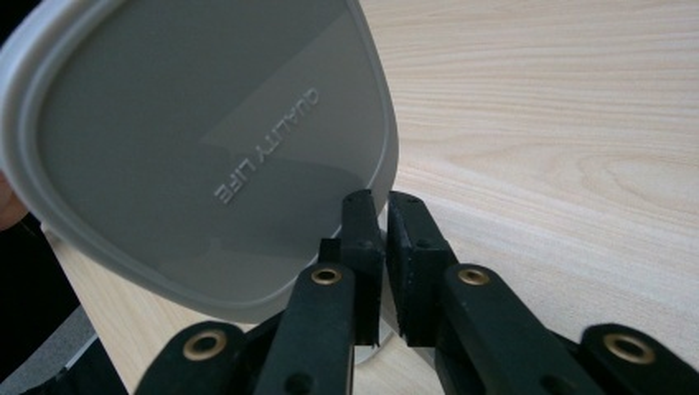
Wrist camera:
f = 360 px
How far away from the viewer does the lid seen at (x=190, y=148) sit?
0.076 m
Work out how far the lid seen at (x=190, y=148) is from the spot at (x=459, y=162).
0.197 m
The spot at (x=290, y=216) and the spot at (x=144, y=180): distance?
0.038 m
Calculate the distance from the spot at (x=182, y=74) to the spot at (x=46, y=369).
1.605 m
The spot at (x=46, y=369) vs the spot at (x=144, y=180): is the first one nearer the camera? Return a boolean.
false
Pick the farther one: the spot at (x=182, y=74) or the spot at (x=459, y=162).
the spot at (x=459, y=162)
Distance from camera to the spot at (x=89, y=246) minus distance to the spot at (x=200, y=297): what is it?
-0.021 m
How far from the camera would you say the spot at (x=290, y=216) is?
0.099 m
